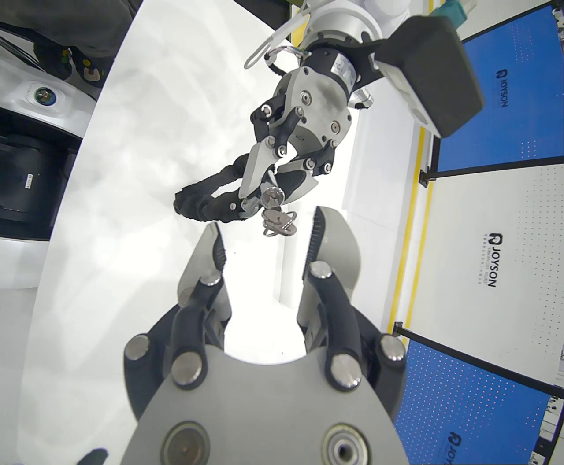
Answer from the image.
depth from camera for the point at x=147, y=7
35.3 centimeters
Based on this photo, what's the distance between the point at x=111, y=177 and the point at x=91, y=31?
38.3 centimeters
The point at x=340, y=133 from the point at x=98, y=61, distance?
90.2 centimeters
